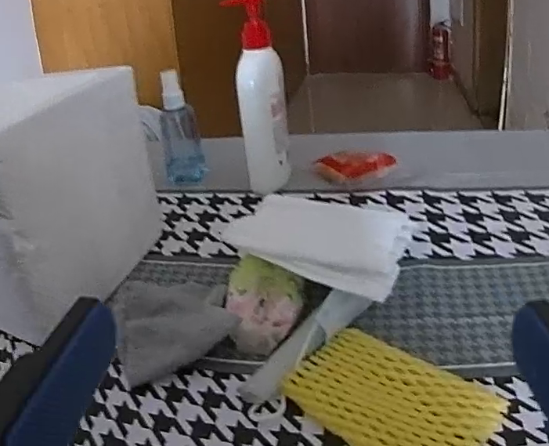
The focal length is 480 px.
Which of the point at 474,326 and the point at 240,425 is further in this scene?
the point at 474,326

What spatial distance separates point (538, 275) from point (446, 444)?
0.584 ft

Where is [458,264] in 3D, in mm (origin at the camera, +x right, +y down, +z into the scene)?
(144, 35, 359)

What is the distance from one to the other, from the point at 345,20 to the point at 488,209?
3646 mm

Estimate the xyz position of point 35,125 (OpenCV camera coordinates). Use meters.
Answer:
(-0.155, -0.058, 0.277)

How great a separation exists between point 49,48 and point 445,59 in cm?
296.1

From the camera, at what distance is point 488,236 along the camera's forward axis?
385 mm

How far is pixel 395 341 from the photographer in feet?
0.989

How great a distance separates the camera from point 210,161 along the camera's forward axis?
1.949 ft

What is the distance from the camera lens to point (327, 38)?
3764 mm

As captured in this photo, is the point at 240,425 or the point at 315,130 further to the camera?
the point at 315,130

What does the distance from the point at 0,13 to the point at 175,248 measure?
1.455 m

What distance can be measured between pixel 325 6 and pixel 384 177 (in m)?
3.580

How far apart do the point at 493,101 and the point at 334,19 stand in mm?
1623

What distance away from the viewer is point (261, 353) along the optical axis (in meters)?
0.304

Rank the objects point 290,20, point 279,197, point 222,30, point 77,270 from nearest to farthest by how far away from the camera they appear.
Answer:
point 77,270, point 279,197, point 222,30, point 290,20

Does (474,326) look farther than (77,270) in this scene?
No

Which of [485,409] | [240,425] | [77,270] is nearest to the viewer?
[485,409]

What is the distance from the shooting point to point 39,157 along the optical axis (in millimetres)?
285

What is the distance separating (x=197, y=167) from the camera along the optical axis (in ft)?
1.783

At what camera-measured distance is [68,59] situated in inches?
62.41

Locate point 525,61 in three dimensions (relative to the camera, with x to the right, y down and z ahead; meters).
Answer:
(1.019, -0.639, 1.680)

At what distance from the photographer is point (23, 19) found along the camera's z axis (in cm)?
147.2
